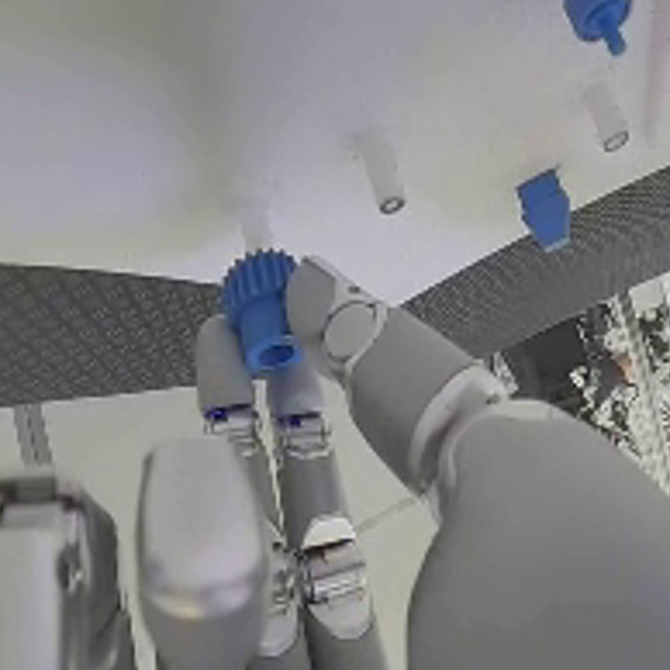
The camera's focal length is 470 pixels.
How far does the surface at (630, 188) lie from the point of view of this shot?
[1] 4.4 inches
[2] 9.0 inches
[3] 18.5 inches
=> 2
Measure how far the surface at (243, 240) and the surface at (305, 70) are from each other.
[1] 4.1 inches
[2] 7.0 inches
[3] 2.4 inches
[4] 11.9 inches
=> 3
Quick one: how much further out is the surface at (243, 240) than the surface at (416, 112)?
[1] 1.9 inches
[2] 1.1 inches
=> 2
